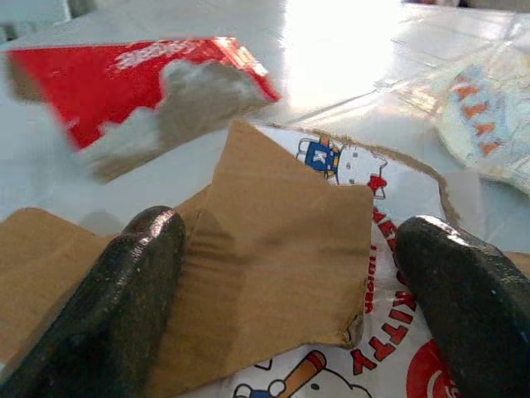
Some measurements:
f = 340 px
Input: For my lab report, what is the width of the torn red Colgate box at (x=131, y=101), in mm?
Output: Around 57 mm.
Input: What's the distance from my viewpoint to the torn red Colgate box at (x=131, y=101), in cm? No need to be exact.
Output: Around 15 cm.
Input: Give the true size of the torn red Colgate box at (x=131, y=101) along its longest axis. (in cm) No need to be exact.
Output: Around 11 cm.
